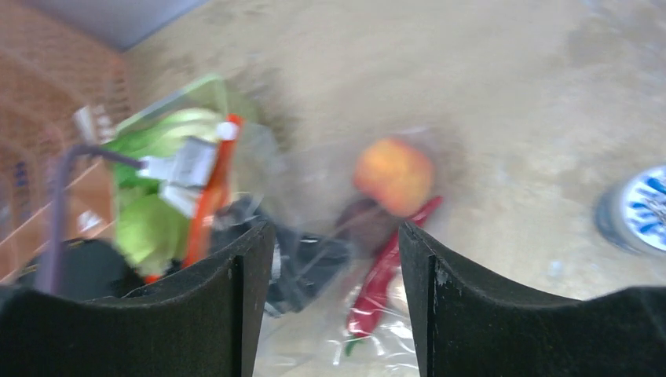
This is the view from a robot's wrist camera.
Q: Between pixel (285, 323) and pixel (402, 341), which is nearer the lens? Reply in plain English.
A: Between pixel (402, 341) and pixel (285, 323), the one closer to the camera is pixel (402, 341).
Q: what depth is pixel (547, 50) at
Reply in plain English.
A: The camera is separated from pixel (547, 50) by 32.8 centimetres.
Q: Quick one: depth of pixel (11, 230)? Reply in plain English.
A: The scene depth at pixel (11, 230) is 63.9 centimetres.
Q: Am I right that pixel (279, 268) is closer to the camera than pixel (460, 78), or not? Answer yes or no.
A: Yes.
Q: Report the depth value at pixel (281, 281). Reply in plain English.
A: Measured from the camera, pixel (281, 281) is 26.1 centimetres away.
